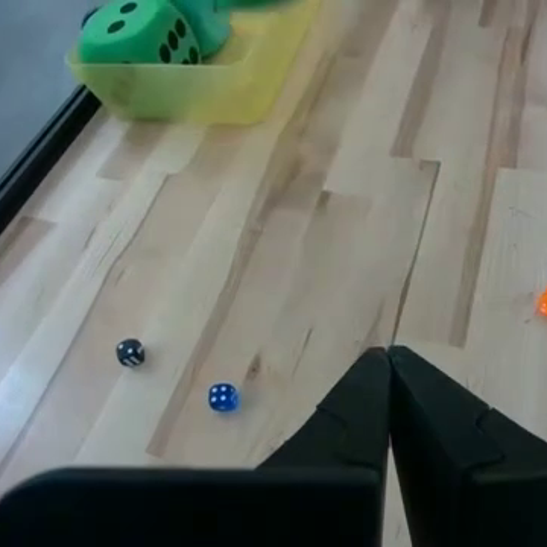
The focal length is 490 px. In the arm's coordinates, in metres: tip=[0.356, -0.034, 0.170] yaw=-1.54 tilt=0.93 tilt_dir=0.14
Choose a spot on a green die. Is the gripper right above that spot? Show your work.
Green die: pixel (137, 31)
Spot straight below the gripper: (414, 500)
Gap right in the picture: about -0.202 m
Gap up in the picture: about 0.358 m
Picture right, in the arm's axes = (cos(yaw), sin(yaw)) = (cos(-1.54), sin(-1.54)) = (0.031, -1.000)
Picture up, in the arm's axes = (-sin(yaw), cos(yaw)) = (1.000, 0.031)
Move = gap right * picture right + gap up * picture up = -0.202 * (0.031, -1.000) + 0.358 * (1.000, 0.031) = (0.352, 0.213) m
Goal = tip + move = (0.356, -0.034) + (0.352, 0.213) = (0.708, 0.179) m
Length of the move = sqrt(0.352^2 + 0.213^2) = 0.411 m
Lined up (within 0.02 m)? 0.411 >= 0.02, so no
